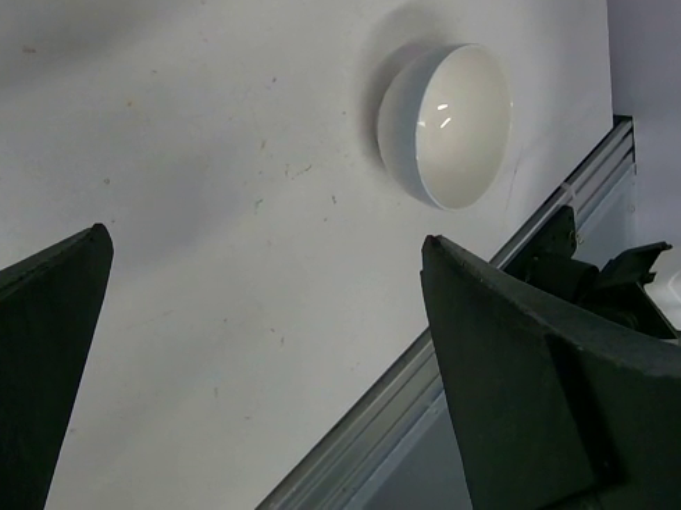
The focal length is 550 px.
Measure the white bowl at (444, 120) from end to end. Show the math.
Physical size ≈ 11.1 cm
Edges: (425, 201), (463, 46)
Size in the image = √((463 - 425)² + (201 - 46)²) = 160 px
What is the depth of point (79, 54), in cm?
27.0
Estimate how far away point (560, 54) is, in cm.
57.8
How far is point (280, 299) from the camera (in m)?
0.39
